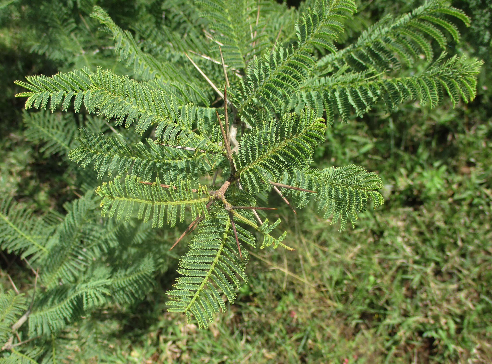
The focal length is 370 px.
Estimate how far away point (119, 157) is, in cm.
28.8
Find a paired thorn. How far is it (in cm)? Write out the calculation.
Position in the image: (235, 233)
Opposite edges: (230, 211), (241, 260)
Span in pixels = √((241 − 230)² + (260 − 211)²) = 50 px
True span ≈ 3.7 cm
Distance from the camera = focal length × true span / span in pixels = 370 × 3.7 / 50 = 27.4 cm
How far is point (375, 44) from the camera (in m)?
0.320
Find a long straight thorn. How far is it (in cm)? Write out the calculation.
Position in the image: (192, 225)
Opposite edges: (169, 250), (213, 200)
Span in pixels = √((213 − 169)² + (250 − 200)²) = 67 px
True span ≈ 4.6 cm
Distance from the camera = focal length × true span / span in pixels = 370 × 4.6 / 67 = 25.4 cm
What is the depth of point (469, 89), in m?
0.290
